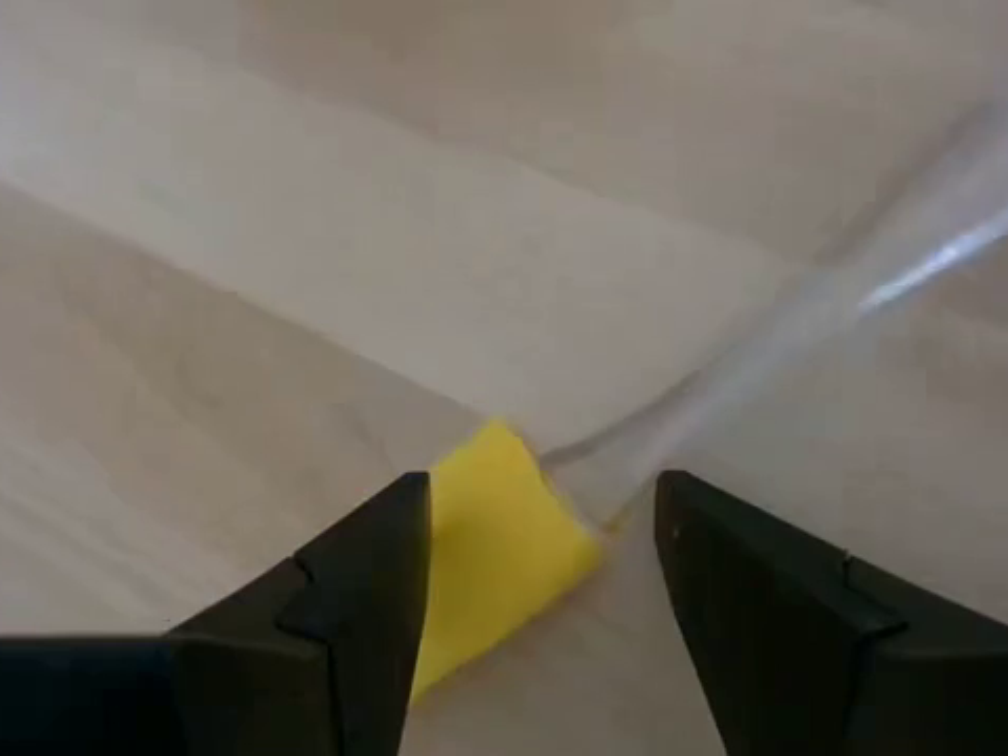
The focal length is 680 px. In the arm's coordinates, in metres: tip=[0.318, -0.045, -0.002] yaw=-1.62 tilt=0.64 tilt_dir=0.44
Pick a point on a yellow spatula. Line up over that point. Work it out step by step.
Yellow spatula: at (505, 551)
Where the gripper would land: (547, 497)
Offset right in the picture ≈ -0.007 m
Offset up in the picture ≈ -0.008 m
Picture right, in the arm's axes = (cos(yaw), sin(yaw)) = (cos(-1.62), sin(-1.62)) = (-0.049, -0.999)
Picture up, in the arm's axes = (-sin(yaw), cos(yaw)) = (0.999, -0.049)
Move = offset right × picture right + offset up × picture up = -0.007 × (-0.049, -0.999) + (-0.008) × (0.999, -0.049) = (-0.008, 0.007) m
New position = tip + move = (0.318, -0.045) + (-0.008, 0.007) = (0.310, -0.038) m
Length of the move = √((-0.008)² + 0.007²) = 0.011 m
Already lined up (within 0.02 m)? 0.011 < 0.02, so yes
